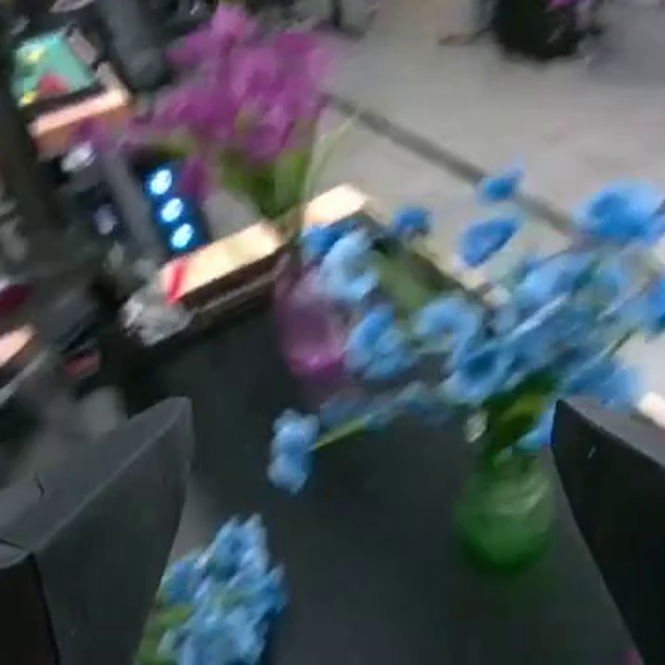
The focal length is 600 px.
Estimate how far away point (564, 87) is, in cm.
306.0
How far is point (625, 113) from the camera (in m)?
2.737
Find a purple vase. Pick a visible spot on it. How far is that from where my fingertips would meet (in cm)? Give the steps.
Where the fingertips would meet: at (389, 428), depth ≈ 10.9 cm
Purple vase: at (311, 320), depth ≈ 61.1 cm
Forward = object depth - fingertip depth = 61.1 - 10.9 = 50.2 cm
Right of the fingertips ≈ -3.1 cm
Down from the fingertips ≈ -2.4 cm
Distance = sqrt(forward^2 + right^2 + down^2) = sqrt(50.2^2 + (-3.1)^2 + (-2.4)^2) = 50.4 cm
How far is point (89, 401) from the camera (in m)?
0.684
